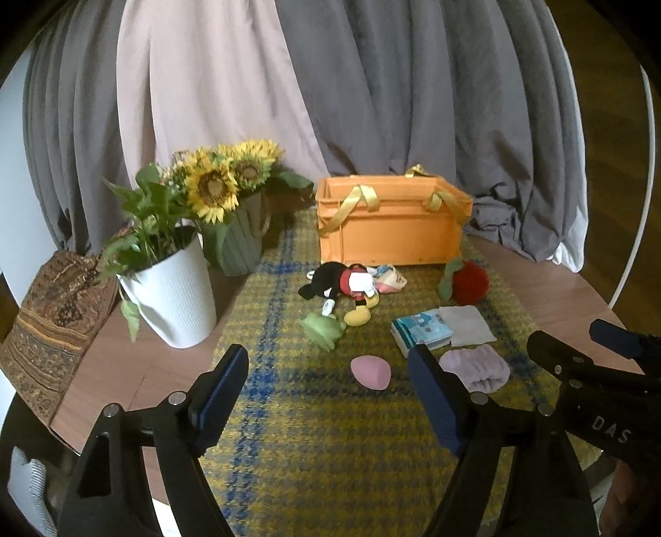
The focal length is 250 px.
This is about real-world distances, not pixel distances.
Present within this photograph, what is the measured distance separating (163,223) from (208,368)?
208mm

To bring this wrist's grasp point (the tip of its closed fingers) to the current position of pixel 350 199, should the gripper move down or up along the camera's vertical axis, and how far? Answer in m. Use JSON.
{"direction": "up", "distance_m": 0.167}

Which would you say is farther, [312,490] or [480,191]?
[480,191]

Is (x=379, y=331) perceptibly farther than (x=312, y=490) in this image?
Yes

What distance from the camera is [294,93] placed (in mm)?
485

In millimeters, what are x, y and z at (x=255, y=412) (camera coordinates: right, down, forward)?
(-82, 152, 253)

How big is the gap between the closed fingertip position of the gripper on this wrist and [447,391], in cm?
7.1

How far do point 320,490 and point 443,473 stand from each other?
121 millimetres

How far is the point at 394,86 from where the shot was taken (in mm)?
419

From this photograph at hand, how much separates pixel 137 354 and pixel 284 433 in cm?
29.9

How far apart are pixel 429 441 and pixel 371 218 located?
0.356 meters

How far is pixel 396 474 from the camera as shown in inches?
7.30

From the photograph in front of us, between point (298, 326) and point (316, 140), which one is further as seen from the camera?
point (316, 140)

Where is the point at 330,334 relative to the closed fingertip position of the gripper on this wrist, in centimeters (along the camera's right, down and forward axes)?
(0.4, 3.2, 17.3)

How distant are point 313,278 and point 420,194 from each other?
0.353 meters

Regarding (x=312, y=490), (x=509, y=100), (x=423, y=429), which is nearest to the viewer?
(x=312, y=490)

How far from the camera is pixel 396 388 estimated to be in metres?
0.268

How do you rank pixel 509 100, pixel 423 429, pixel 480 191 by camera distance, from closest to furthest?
pixel 423 429 < pixel 509 100 < pixel 480 191

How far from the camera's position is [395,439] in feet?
0.714

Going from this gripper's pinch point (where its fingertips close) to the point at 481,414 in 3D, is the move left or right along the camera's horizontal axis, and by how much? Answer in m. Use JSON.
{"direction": "right", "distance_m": 0.048}

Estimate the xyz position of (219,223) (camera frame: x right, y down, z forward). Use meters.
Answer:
(-0.166, -0.087, 0.361)

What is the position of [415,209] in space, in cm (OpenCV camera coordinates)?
(15.5, -12.3, 41.4)

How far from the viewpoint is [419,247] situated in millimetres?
462

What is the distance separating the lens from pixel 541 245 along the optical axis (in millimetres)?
454

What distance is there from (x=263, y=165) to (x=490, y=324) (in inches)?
17.53

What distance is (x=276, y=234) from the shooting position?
1.977 feet

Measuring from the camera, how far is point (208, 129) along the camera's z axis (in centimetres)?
44.6
